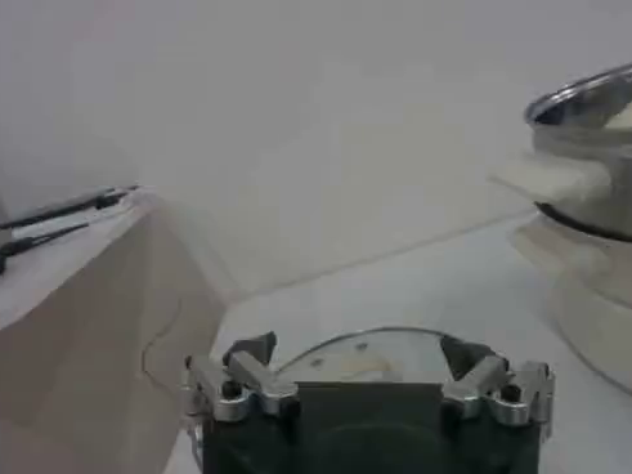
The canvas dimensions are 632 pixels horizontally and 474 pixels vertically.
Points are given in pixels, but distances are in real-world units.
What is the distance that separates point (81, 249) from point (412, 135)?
46.4 centimetres

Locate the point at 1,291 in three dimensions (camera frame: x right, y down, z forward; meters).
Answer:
(-0.296, 0.052, 0.415)

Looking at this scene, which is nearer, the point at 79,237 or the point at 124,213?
the point at 79,237

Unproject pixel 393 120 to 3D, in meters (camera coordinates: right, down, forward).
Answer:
(0.115, -0.173, 0.626)

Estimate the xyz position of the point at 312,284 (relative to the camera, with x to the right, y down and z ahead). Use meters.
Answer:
(-0.005, 0.077, 0.700)

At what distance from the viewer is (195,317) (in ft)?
2.436

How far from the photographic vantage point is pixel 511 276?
0.532m

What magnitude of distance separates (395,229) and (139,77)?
1.446 feet

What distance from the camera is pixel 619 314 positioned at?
0.304 metres

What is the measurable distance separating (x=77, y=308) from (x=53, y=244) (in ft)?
0.739

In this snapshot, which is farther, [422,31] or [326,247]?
[326,247]

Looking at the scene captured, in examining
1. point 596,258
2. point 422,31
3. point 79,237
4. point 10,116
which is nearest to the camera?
point 596,258

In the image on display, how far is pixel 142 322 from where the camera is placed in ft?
2.443

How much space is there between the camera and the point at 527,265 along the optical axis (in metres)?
0.541

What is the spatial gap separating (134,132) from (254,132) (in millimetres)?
175

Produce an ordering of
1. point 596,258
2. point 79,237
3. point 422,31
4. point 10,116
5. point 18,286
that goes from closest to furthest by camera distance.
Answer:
point 596,258 → point 18,286 → point 79,237 → point 422,31 → point 10,116

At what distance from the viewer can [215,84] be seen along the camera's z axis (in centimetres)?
61.1

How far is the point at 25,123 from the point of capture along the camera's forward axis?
63.1cm

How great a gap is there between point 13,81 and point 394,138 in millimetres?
545

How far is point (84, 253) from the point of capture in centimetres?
48.1

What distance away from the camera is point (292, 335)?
1.916ft

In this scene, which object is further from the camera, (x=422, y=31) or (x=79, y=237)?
(x=422, y=31)

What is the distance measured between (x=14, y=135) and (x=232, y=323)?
41.9cm
